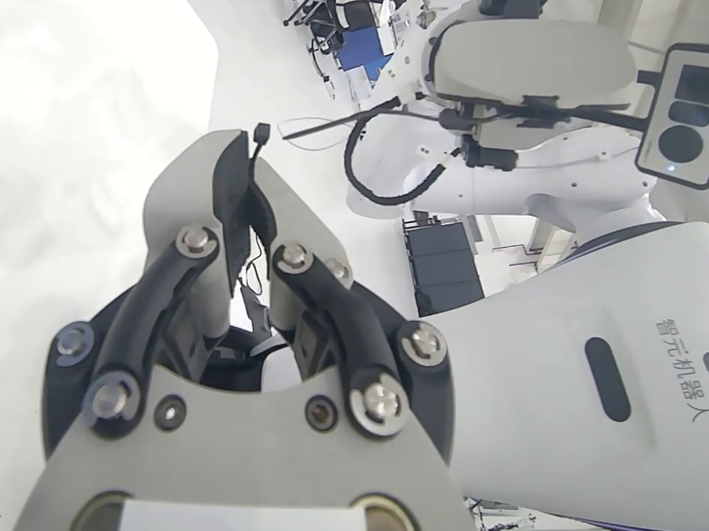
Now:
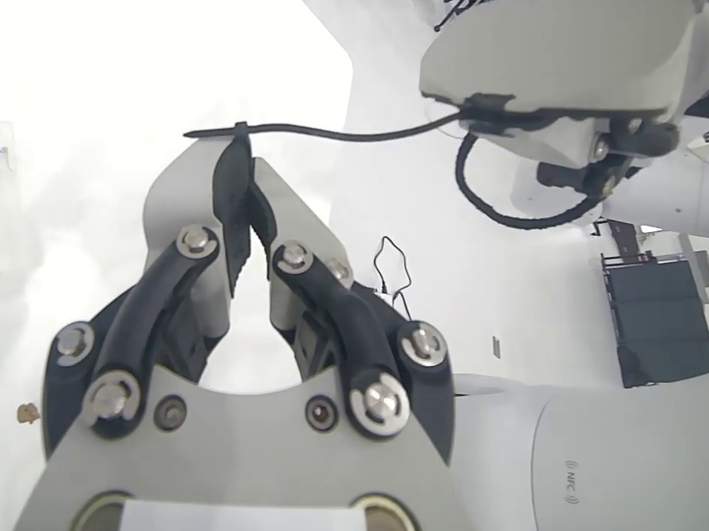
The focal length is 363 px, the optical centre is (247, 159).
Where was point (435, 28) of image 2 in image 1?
[284, 23]
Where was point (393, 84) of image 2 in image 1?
[246, 71]
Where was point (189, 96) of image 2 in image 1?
[56, 67]
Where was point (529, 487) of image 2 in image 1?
hidden
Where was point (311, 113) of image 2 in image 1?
[180, 94]
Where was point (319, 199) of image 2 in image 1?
hidden
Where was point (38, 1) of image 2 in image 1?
out of view
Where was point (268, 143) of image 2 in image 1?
[139, 122]
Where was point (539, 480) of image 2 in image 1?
hidden
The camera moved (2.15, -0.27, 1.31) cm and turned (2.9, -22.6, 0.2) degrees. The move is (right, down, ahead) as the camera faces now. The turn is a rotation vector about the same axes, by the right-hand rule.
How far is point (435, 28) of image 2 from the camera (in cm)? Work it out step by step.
Same point in image 1: (284, 23)
Lens distortion: small
Corrected for the turn = (284, 23) rotated by (-2.9, 22.6, -0.2) degrees = (441, 27)
Disparity in x = 441 − 435 = 6 px, too small to triangulate
Depth by eye ≈ 307.5 cm
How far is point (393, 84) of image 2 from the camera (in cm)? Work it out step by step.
Same point in image 1: (246, 71)
Lens distortion: small
Corrected for the turn = (246, 71) rotated by (-2.9, 22.6, -0.2) degrees = (396, 84)
Disparity in x = 396 − 393 = 3 px, too small to triangulate
Depth by eye ≈ 228.7 cm
